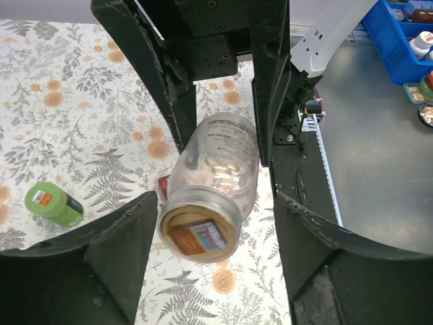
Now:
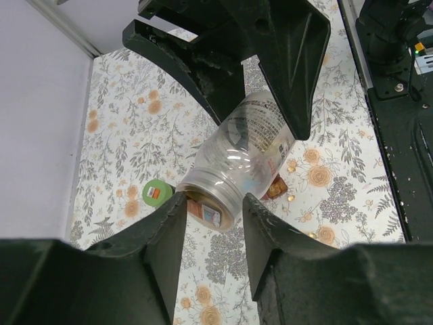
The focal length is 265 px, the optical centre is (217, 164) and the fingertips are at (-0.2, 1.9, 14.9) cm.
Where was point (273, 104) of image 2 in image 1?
[247, 127]
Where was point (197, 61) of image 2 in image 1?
[167, 64]
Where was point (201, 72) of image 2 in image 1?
[169, 77]
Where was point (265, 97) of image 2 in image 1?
[237, 119]
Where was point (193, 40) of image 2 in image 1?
[164, 41]
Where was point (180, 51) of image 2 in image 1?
[156, 46]
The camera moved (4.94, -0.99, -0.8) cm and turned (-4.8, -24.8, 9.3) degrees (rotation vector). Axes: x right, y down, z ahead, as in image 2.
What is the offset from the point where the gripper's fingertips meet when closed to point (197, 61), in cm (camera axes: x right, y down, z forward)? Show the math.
Match in image 1: (167, 64)
Lens distortion: small
Corrected for the turn = (167, 64) rotated by (4.8, 24.8, -9.3) degrees = (265, 38)
Parallax in x = 265 - 197 = 68 px
Pixels from centre = 265 - 217 = 48 px
Depth = (focal length × move right - pixels from centre × move ahead) / parallax = (265 × 4.94 - 48 × (-0.8)) / 68 = (1309.1 - (-38.4)) / 68 = 1347.5 / 68 = 19.8 cm
Right of the camera = (x - centre x) × depth / focal length = (197 - 217) × 19.8 / 265 = -1.5 cm
Down from the camera = (y - centre y) × depth / focal length = (61 - 164) × 19.8 / 265 = -7.7 cm
From the fingertips = (right, down, depth) - fingertips = (-1.5, -7.7, 19.8) - (-0.2, 1.9, 14.9) = (-1.3, -9.6, 4.9) cm
Between the fingers? no
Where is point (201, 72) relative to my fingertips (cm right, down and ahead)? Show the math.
Match in image 1: (169, 77)
Lens distortion: small
Corrected for the turn = (169, 77) rotated by (4.8, 24.8, -9.3) degrees = (269, 51)
Parallax in x = 269 - 201 = 68 px
Pixels from centre = 269 - 217 = 52 px
Depth = (focal length × move right - pixels from centre × move ahead) / parallax = (265 × 4.94 - 52 × (-0.8)) / 68 = (1309.1 - (-41.6)) / 68 = 1350.7 / 68 = 19.9 cm
Right of the camera = (x - centre x) × depth / focal length = (201 - 217) × 19.9 / 265 = -1.2 cm
Down from the camera = (y - centre y) × depth / focal length = (72 - 164) × 19.9 / 265 = -6.9 cm
From the fingertips = (right, down, depth) - fingertips = (-1.2, -6.9, 19.9) - (-0.2, 1.9, 14.9) = (-1.0, -8.8, 5.0) cm
Between the fingers? no
